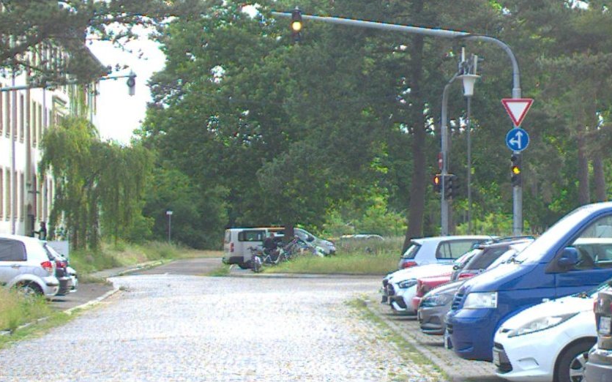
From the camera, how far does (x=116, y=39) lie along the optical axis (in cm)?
6759

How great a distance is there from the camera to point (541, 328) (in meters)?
24.2

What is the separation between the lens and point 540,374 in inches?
949

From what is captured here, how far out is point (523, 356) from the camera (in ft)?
80.2
